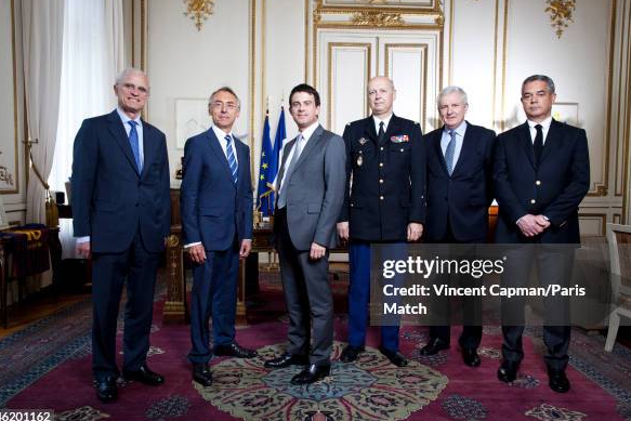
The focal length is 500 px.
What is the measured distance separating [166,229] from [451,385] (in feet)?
5.12

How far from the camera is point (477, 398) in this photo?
2.27 metres

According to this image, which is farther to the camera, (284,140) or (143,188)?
(284,140)

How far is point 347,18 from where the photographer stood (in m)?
5.86

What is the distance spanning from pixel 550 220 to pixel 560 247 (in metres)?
0.15

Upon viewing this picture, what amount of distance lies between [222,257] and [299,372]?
0.71 m

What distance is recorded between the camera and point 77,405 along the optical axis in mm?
2130

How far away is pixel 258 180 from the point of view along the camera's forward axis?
230 inches

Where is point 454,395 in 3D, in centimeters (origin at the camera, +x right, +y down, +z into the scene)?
(64, 86, 230)

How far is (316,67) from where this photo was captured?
19.2 feet

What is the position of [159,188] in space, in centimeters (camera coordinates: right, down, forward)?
(-72, -10, 229)

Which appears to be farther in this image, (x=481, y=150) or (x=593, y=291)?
(x=593, y=291)

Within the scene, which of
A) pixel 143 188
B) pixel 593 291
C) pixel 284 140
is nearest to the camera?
pixel 143 188

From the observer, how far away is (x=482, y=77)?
596 cm

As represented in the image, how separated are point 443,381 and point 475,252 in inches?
27.9

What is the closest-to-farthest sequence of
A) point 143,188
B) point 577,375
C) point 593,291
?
point 143,188
point 577,375
point 593,291

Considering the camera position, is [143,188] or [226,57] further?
[226,57]

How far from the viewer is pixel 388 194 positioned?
2611 mm

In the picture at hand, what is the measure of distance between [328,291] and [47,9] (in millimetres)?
3539

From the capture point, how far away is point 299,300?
2544 millimetres

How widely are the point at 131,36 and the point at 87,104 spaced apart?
1.24 m

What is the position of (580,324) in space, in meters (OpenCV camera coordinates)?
(1.85, 0.79, 3.49)

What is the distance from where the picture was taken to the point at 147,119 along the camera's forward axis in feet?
18.9
